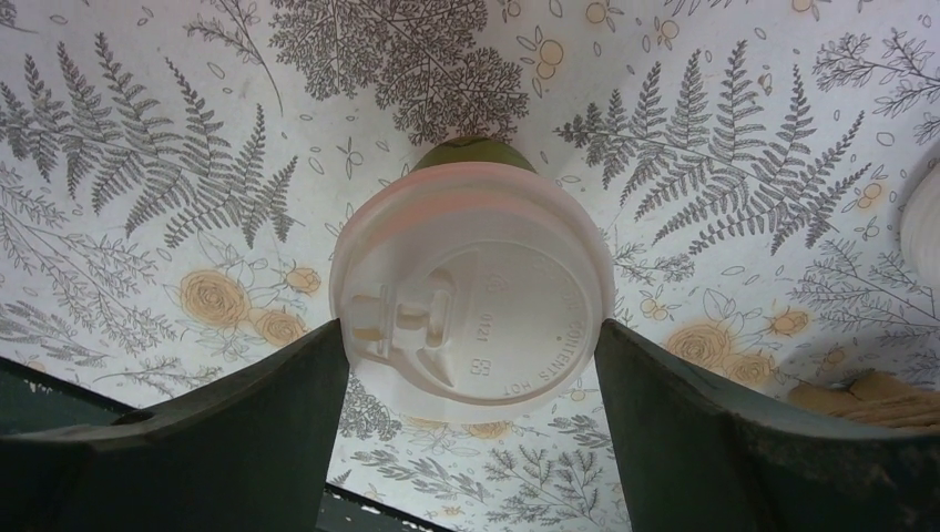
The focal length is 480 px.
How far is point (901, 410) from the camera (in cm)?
24.7
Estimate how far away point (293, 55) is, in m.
0.216
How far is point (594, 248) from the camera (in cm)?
13.6
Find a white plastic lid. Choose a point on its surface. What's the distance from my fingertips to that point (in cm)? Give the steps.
Where the fingertips would meet: at (471, 330), depth ~ 14.9 cm
White plastic lid: at (471, 276), depth ~ 13.1 cm
Forward = object depth - fingertip depth = 13.1 - 14.9 = -1.8 cm
Right of the fingertips ~ 0.0 cm
Down from the fingertips ~ -1.7 cm
Distance = sqrt(forward**2 + right**2 + down**2) = sqrt((-1.8)**2 + 0.0**2 + (-1.7)**2) = 2.5 cm
